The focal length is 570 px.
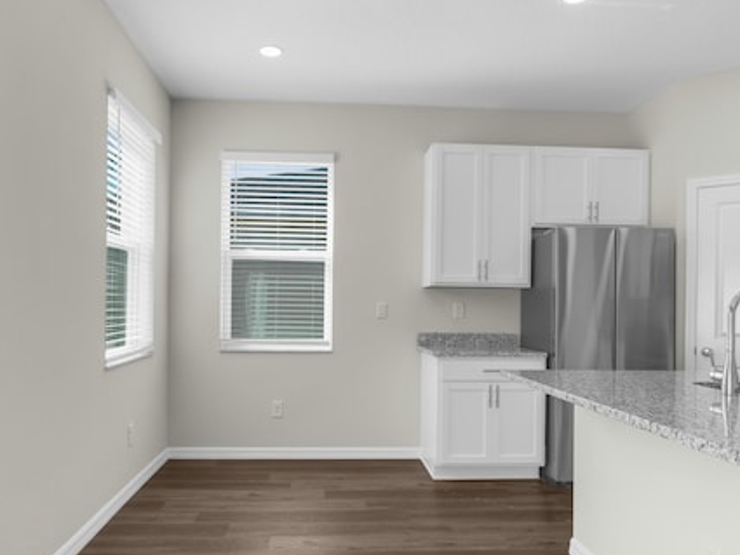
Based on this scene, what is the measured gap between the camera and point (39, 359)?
7.27 feet

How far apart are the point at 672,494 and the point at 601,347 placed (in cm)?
193

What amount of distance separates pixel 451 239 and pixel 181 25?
7.30 feet

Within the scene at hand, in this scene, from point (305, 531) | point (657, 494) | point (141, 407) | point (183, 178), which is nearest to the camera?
point (657, 494)

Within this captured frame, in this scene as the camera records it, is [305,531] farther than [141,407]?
No

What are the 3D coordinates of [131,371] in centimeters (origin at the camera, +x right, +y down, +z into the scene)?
(-146, 58, 338)

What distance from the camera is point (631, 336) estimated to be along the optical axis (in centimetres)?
390

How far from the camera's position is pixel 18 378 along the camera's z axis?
6.75 ft

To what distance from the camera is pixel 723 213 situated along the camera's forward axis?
155 inches

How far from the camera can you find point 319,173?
4460 mm

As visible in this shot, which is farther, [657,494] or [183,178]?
[183,178]

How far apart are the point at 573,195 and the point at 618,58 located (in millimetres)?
979

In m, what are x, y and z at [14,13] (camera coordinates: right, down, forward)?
(-1.32, -0.98, 2.10)

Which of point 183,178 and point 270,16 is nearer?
point 270,16

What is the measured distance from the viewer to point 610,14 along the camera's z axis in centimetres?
317

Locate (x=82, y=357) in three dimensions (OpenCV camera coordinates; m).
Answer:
(-1.38, 0.39, 2.64)

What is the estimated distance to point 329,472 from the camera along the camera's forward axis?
3.98 m

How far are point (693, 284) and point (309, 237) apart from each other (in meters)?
2.77

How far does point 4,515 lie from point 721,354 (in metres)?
4.18

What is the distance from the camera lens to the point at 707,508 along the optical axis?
186 cm

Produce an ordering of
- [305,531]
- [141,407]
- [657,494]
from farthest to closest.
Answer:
[141,407]
[305,531]
[657,494]

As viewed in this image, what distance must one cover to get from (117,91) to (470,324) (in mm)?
2925

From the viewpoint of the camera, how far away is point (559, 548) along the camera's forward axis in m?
2.80
